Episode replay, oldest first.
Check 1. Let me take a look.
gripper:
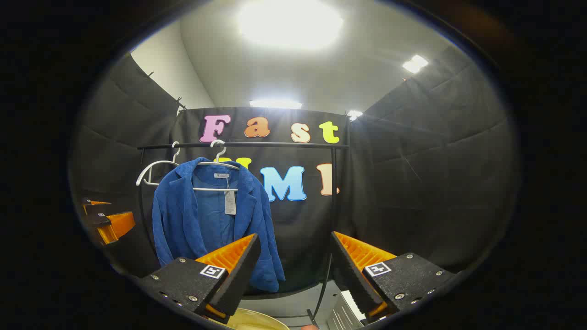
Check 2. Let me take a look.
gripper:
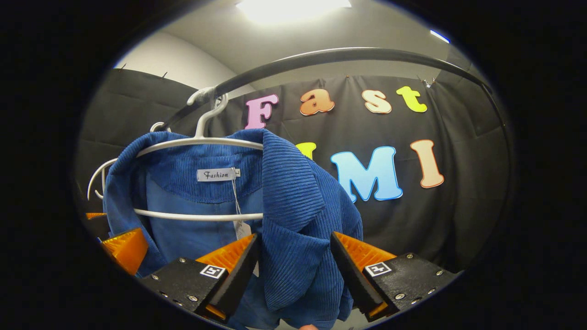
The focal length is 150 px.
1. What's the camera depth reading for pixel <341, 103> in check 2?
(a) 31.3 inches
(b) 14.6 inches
(a) 31.3 inches
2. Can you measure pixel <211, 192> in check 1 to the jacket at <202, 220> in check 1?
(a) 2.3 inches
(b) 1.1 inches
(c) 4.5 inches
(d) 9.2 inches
(c) 4.5 inches
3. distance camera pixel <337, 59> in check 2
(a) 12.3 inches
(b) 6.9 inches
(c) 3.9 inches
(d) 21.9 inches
(c) 3.9 inches
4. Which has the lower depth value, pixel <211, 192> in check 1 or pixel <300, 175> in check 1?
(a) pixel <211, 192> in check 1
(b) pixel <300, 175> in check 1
(a) pixel <211, 192> in check 1
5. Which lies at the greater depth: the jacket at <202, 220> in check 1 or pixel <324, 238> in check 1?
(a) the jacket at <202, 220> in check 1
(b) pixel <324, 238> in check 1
(b) pixel <324, 238> in check 1
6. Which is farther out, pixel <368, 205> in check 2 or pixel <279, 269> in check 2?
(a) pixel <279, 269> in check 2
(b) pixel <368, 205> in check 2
(b) pixel <368, 205> in check 2
